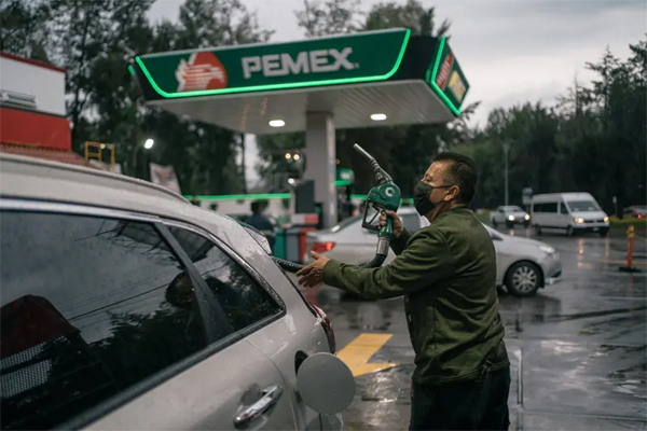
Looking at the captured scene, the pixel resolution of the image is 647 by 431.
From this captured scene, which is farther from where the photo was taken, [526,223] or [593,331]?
[526,223]

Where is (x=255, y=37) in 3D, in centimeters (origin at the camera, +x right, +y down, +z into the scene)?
(-533, -1389, 5262)

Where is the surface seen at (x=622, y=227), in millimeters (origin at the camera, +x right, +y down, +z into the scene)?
(13687, 567, 30922)

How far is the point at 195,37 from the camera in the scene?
4778 cm

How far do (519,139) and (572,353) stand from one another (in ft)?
195

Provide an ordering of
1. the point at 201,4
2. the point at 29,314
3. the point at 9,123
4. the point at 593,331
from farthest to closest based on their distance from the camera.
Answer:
the point at 201,4
the point at 9,123
the point at 593,331
the point at 29,314

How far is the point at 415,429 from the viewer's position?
293cm

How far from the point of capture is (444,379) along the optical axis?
110 inches

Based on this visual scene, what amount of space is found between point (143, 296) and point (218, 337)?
0.90ft

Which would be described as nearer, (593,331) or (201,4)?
(593,331)

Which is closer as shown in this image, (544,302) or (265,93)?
(544,302)

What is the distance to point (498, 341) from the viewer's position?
9.67 feet

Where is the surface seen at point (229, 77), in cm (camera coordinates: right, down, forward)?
(-231, -340, 1658)

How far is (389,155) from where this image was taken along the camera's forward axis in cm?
4522

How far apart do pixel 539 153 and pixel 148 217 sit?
6130 centimetres

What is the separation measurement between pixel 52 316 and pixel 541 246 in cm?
1122

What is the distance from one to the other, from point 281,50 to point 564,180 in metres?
37.2

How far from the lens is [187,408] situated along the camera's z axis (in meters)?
1.78

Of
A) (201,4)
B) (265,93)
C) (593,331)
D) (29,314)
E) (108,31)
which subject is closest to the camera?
(29,314)

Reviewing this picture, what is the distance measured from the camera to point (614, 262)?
740 inches

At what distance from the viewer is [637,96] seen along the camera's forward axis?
20.2 m

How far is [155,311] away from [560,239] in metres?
32.2

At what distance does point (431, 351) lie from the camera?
9.21 feet
